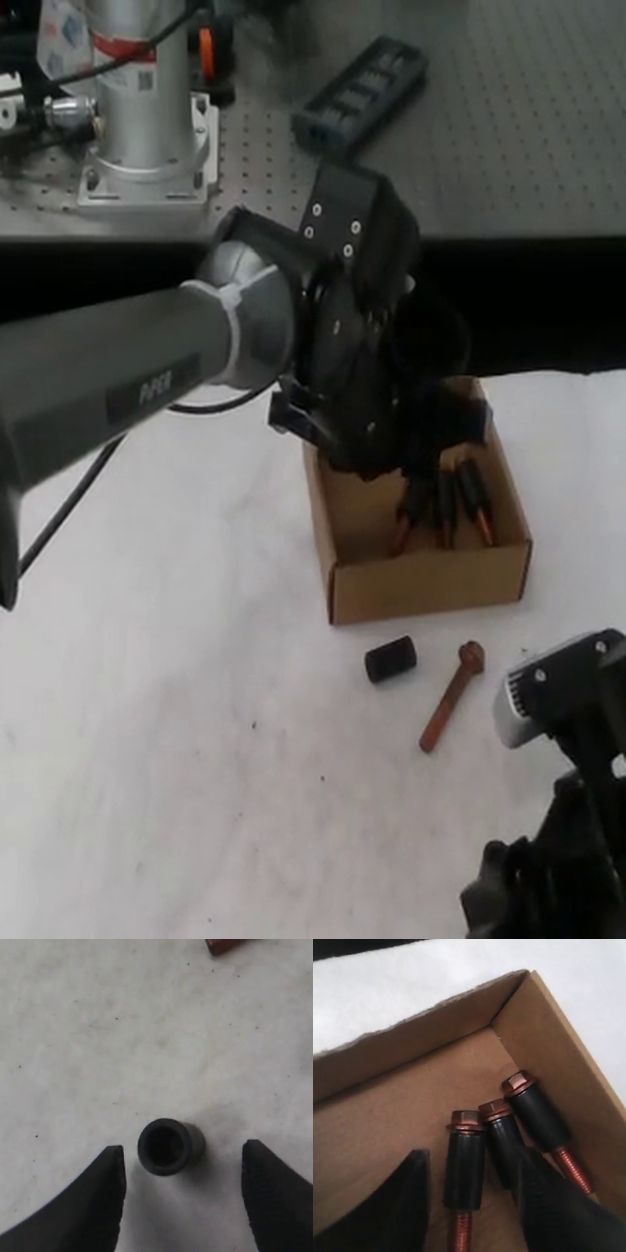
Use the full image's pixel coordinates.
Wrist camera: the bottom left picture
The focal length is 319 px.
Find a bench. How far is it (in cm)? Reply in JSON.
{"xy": [69, 1037], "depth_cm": 15.3}
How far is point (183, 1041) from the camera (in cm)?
14.2
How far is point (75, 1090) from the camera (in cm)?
14.7
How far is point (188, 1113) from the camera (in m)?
0.136
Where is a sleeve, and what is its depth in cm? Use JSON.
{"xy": [166, 1146], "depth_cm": 12.8}
